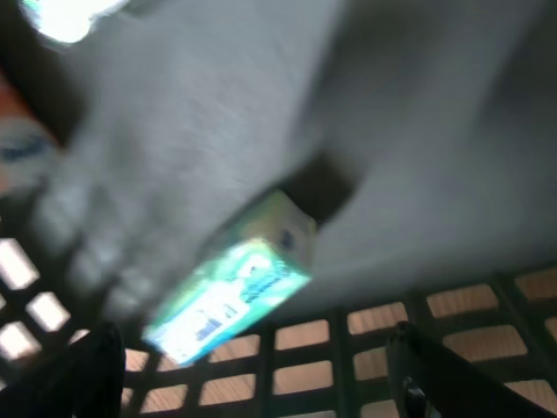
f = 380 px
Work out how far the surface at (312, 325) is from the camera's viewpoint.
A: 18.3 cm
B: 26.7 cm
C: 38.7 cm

A

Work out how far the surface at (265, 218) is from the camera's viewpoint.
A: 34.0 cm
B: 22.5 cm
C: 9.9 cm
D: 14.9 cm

D

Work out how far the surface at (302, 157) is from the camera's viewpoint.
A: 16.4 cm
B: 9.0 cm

A

